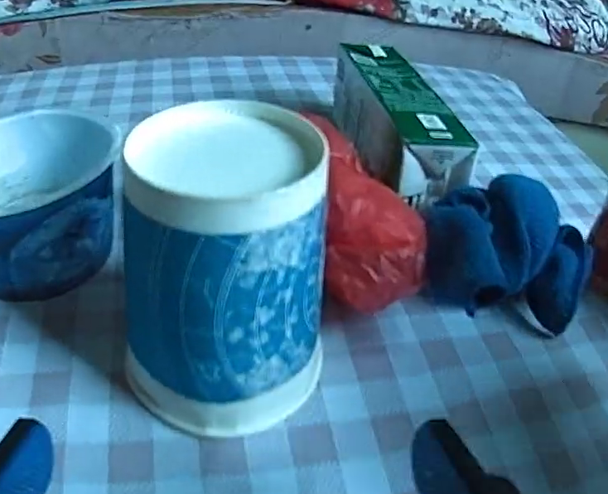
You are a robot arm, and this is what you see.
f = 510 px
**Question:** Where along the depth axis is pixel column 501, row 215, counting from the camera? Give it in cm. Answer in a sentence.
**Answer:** I'd say 19.1 cm.

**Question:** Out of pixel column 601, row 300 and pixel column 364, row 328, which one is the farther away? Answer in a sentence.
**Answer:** It would be pixel column 601, row 300.

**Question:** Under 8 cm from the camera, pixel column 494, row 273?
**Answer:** No

